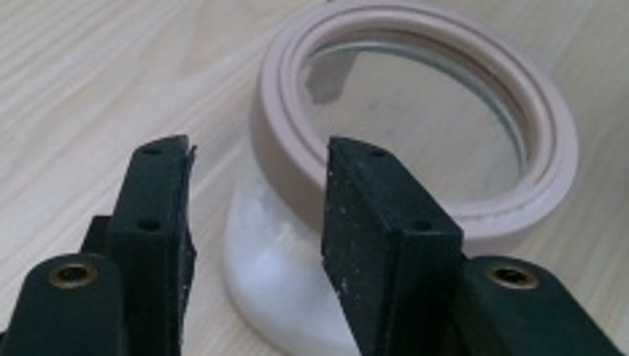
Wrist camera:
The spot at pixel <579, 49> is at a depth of 34 centimeters.
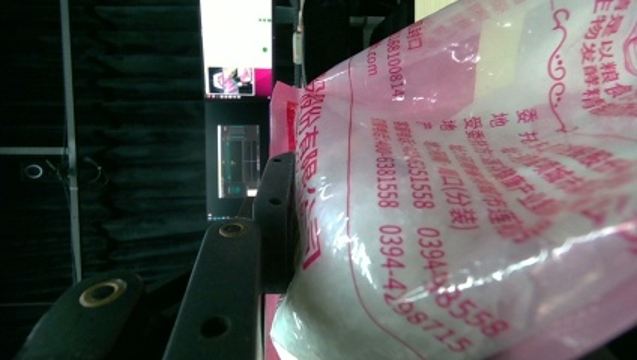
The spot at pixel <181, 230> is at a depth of 242 centimeters.
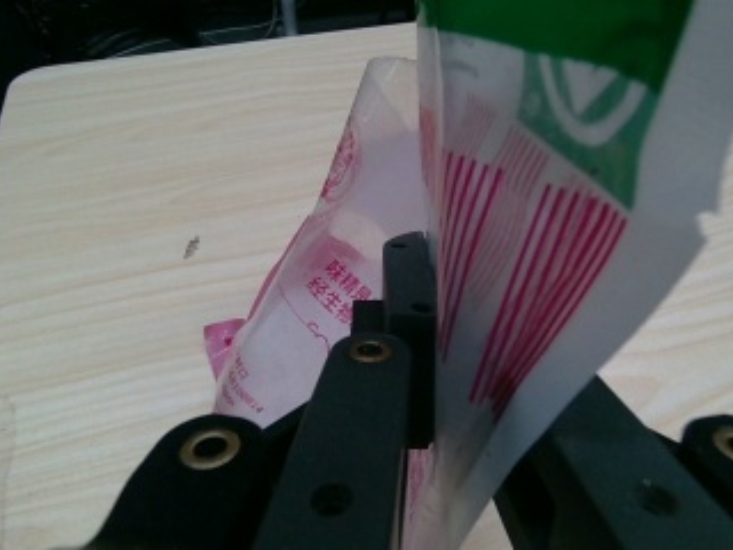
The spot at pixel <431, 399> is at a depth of 9 centimeters.
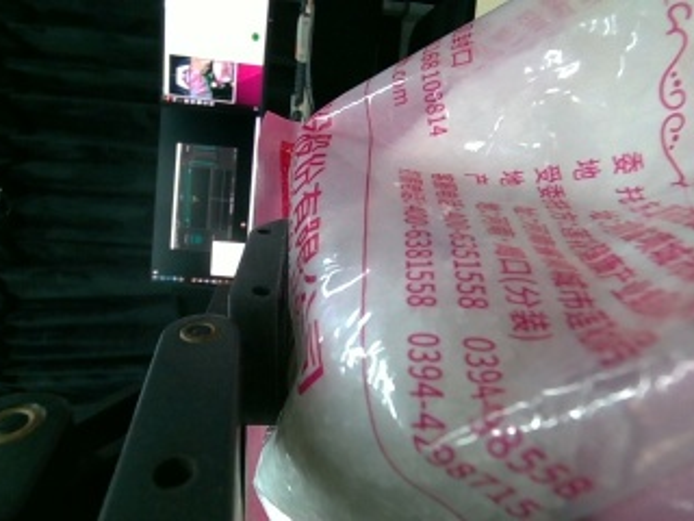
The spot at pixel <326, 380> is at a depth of 8 centimeters.
